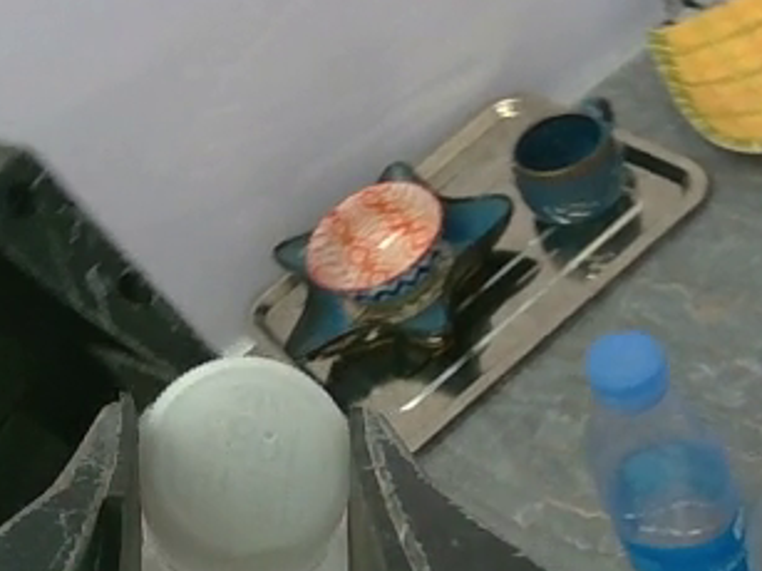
If the dark blue cup and the blue cap @ [629, 371] swapped places, would the dark blue cup look bigger to the camera afterward?
=> yes
If the dark blue cup were used as a stand-in for the size of the blue cap @ [629, 371], would that underestimate or overestimate the size of the blue cap @ [629, 371]?
=> overestimate
After setting the jaws for the blue cap @ [629, 371] and then reaching for the dark blue cup, is the jaw gap too wide or too narrow?
=> too narrow
If depth is the z coordinate along the optical axis, pointing away from the lens, is the depth of the dark blue cup higher than that of the blue cap @ [629, 371]?
=> yes
